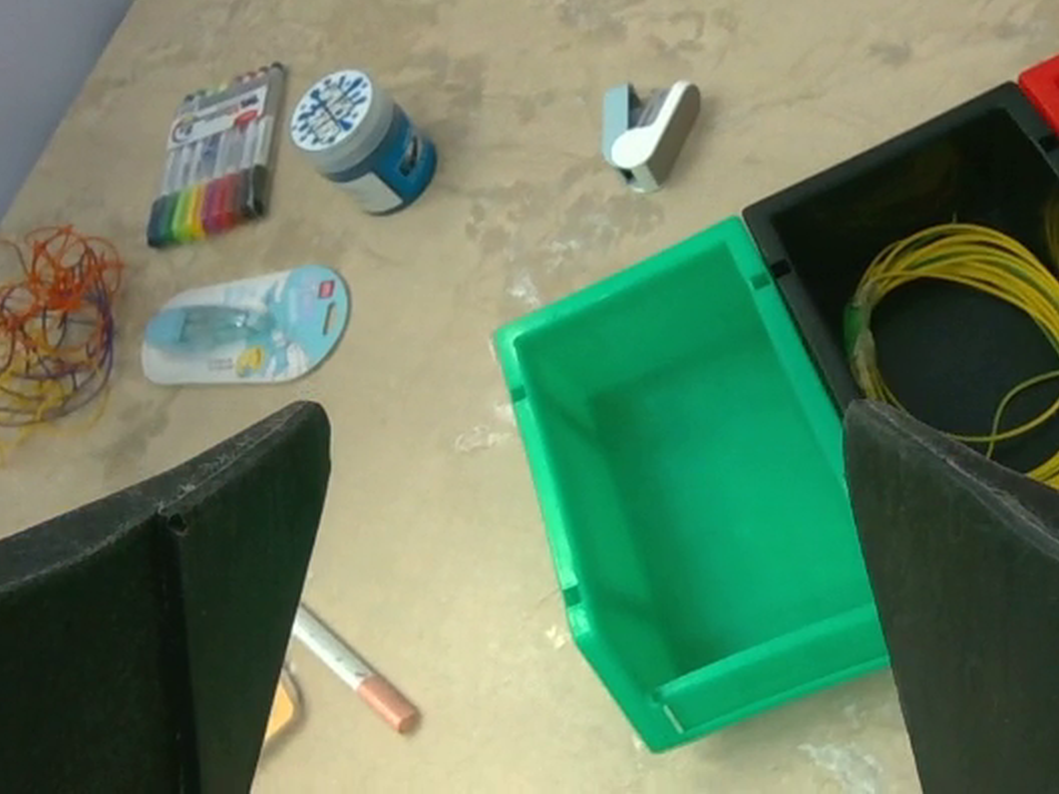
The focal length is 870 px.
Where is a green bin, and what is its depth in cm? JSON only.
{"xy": [680, 432], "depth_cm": 42.1}
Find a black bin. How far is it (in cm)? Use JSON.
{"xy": [975, 167], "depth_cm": 37.2}
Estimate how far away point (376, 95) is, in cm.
51.2
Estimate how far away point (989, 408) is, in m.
0.371
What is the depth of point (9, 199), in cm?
78.9
